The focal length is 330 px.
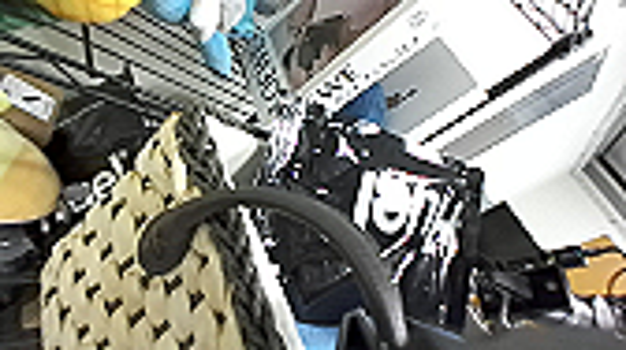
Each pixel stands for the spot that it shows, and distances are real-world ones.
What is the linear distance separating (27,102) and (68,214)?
0.701ft

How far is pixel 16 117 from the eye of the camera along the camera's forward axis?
21.04 inches

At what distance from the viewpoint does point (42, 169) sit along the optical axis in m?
0.490

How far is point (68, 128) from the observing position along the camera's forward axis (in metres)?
0.587

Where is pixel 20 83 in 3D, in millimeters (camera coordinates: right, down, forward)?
(-488, -171, 561)

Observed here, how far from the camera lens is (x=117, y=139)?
573 mm

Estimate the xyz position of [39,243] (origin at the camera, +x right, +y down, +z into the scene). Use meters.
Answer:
(-0.429, 0.095, 0.528)

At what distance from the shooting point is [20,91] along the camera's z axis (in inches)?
21.86

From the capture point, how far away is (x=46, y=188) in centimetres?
49.1

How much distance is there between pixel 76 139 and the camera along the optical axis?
0.580 meters

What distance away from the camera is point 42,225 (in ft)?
1.708

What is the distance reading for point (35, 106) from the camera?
566 millimetres

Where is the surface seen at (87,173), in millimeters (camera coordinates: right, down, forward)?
(-376, -19, 565)
